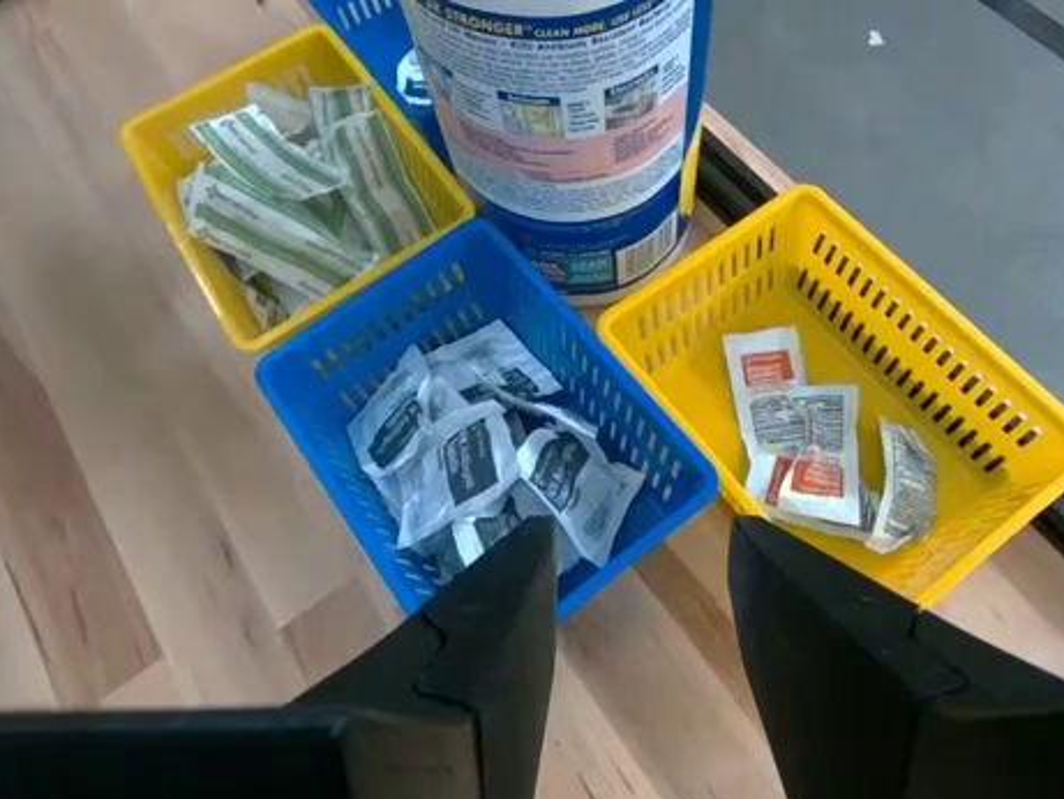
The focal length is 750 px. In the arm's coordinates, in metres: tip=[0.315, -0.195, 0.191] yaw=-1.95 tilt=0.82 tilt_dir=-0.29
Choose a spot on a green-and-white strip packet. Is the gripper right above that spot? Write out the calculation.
Green-and-white strip packet: at (282, 172)
Spot straight below the gripper: (661, 691)
Gap right in the image: about -0.153 m
Gap up in the image: about 0.205 m
Image right, in the arm's axes = (cos(yaw), sin(yaw)) = (cos(-1.95), sin(-1.95)) = (-0.370, -0.929)
Image up, in the arm's axes = (-sin(yaw), cos(yaw)) = (0.929, -0.370)
Move = gap right * image right + gap up * image up = -0.153 * (-0.370, -0.929) + 0.205 * (0.929, -0.370) = (0.247, 0.066) m
New position = tip + move = (0.315, -0.195) + (0.247, 0.066) = (0.562, -0.129) m
Length of the move = sqrt(0.247^2 + 0.066^2) = 0.256 m
Lined up (within 0.02 m)? 0.256 >= 0.02, so no
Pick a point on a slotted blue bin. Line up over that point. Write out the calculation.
Slotted blue bin: at (467, 285)
Spot straight below the gripper: (661, 691)
Gap right in the image: about -0.076 m
Gap up in the image: about 0.164 m
Image right, in the arm's axes = (cos(yaw), sin(yaw)) = (cos(-1.95), sin(-1.95)) = (-0.370, -0.929)
Image up, in the arm's axes = (-sin(yaw), cos(yaw)) = (0.929, -0.370)
Move = gap right * image right + gap up * image up = -0.076 * (-0.370, -0.929) + 0.164 * (0.929, -0.370) = (0.180, 0.010) m
New position = tip + move = (0.315, -0.195) + (0.180, 0.010) = (0.495, -0.185) m
Length of the move = sqrt(0.180^2 + 0.010^2) = 0.180 m
Lined up before the move (within 0.02 m)? 0.180 >= 0.02, so no
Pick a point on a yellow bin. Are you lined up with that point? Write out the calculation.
Yellow bin: at (795, 269)
Spot straight below the gripper: (661, 691)
Gap right in the image: about 0.068 m
Gap up in the image: about 0.177 m
Image right, in the arm's axes = (cos(yaw), sin(yaw)) = (cos(-1.95), sin(-1.95)) = (-0.370, -0.929)
Image up, in the arm's axes = (-sin(yaw), cos(yaw)) = (0.929, -0.370)
Move = gap right * image right + gap up * image up = 0.068 * (-0.370, -0.929) + 0.177 * (0.929, -0.370) = (0.139, -0.129) m
New position = tip + move = (0.315, -0.195) + (0.139, -0.129) = (0.454, -0.324) m
Length of the move = sqrt(0.139^2 + (-0.129)^2) = 0.190 m
Lined up (within 0.02 m)? 0.190 >= 0.02, so no
